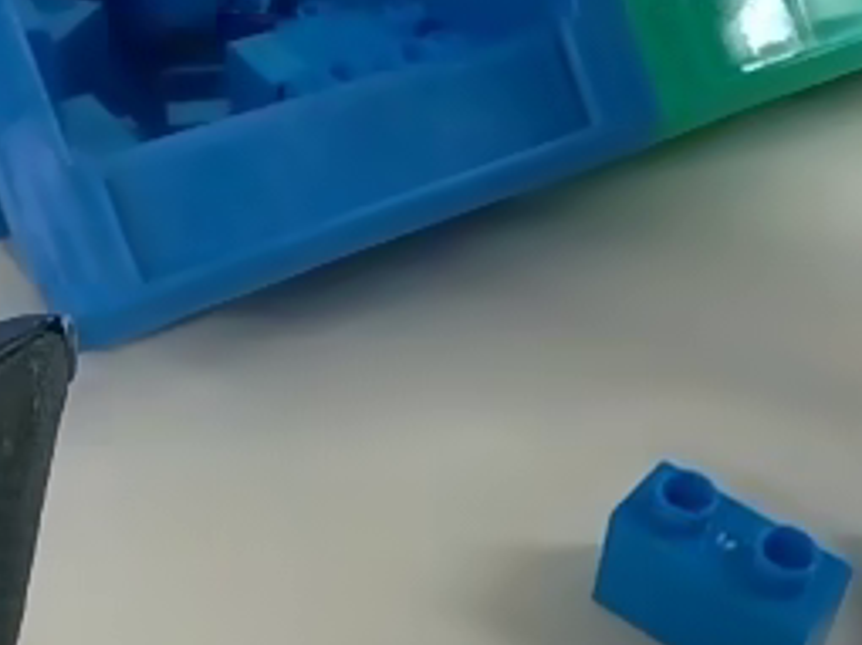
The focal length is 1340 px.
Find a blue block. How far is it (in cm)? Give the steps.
Position in the image: (738, 589)
Edge pixels: (617, 513), (818, 644)
Span in pixels = sqrt((818 - 617)^2 + (644 - 513)^2) = 240 px
True span ≈ 3.2 cm
Distance from the camera = focal length * true span / span in pixels = 1340 * 3.2 / 240 = 17.9 cm
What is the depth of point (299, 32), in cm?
27.1
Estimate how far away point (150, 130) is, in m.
0.281
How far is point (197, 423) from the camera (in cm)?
22.0
